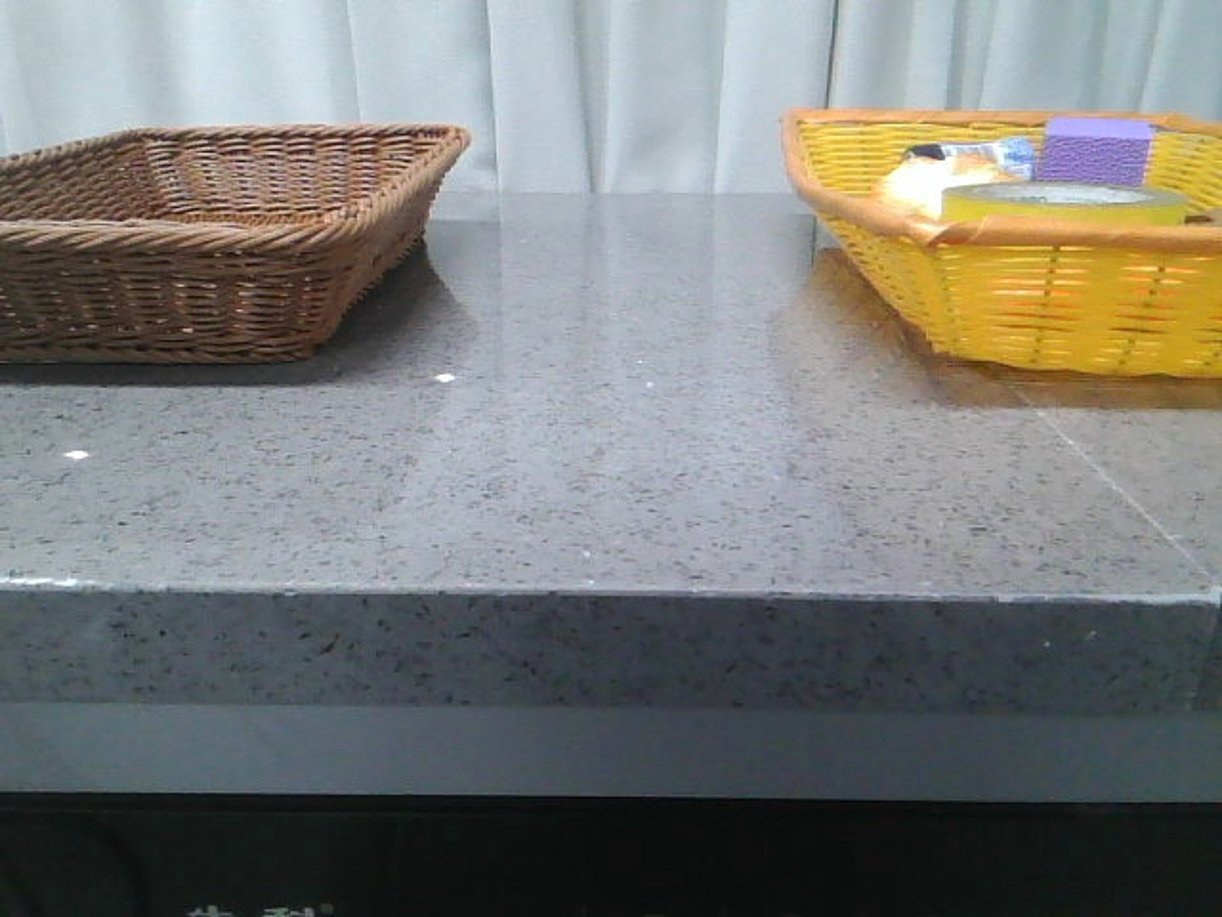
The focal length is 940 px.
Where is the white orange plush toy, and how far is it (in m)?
(915, 184), 0.583 m
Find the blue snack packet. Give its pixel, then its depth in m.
(1012, 157), 0.634 m
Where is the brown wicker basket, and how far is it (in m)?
(140, 243), 0.352 m
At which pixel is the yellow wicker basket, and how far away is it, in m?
(1121, 295), 0.344 m
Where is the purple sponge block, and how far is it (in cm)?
(1068, 149), 59.2 cm
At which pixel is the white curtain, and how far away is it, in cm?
(547, 96), 79.9 cm
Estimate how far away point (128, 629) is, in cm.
25.9
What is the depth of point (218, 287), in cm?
37.4
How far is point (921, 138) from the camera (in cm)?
67.4
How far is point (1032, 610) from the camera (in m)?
0.250
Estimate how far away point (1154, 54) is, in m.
0.785
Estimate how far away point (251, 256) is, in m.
0.360
